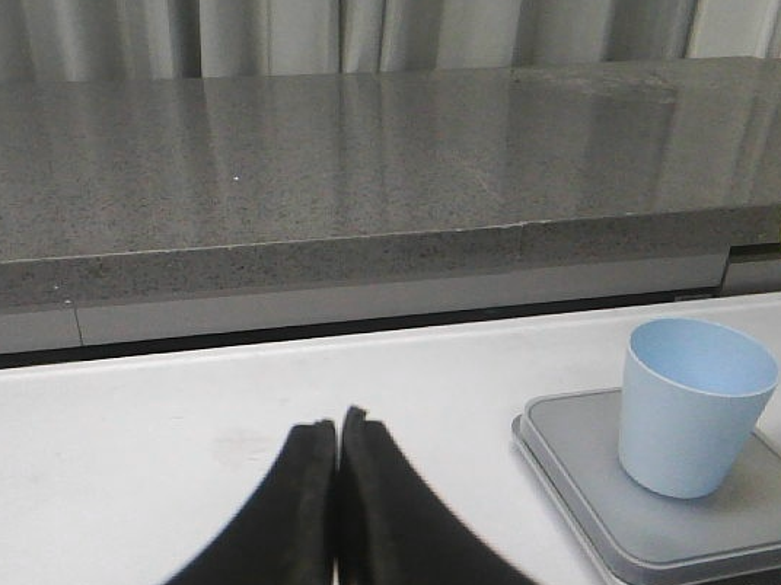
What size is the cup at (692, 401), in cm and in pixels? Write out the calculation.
True size ≈ 10.1 cm
Edge pixels: (669, 496), (712, 323)
Size in pixels = √((712 − 669)² + (496 − 323)²) = 178 px
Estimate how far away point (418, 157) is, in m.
0.768
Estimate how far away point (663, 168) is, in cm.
72.9
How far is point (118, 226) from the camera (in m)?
0.601
